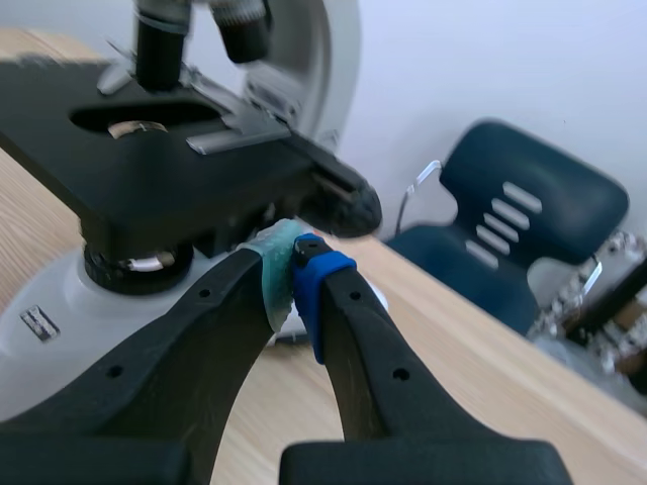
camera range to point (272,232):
12.5 centimeters
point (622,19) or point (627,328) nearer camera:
Point (622,19)
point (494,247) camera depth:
116.7 centimeters
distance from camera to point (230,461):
24.9 centimeters
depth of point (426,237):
120.6 centimeters
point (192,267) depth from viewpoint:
26.4 centimeters
